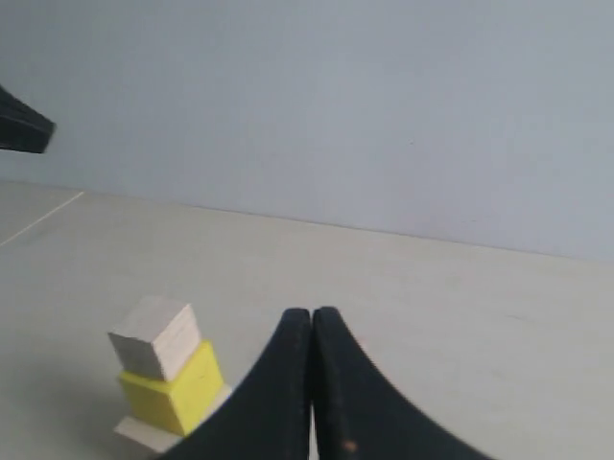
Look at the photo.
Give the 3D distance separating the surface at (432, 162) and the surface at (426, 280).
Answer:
Roughly 6.4 in
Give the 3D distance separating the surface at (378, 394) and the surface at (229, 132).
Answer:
Roughly 29.3 in
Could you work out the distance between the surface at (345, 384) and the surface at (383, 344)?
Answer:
Roughly 20.2 in
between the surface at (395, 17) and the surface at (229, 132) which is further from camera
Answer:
The surface at (229, 132)
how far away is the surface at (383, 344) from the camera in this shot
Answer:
Roughly 22.4 in
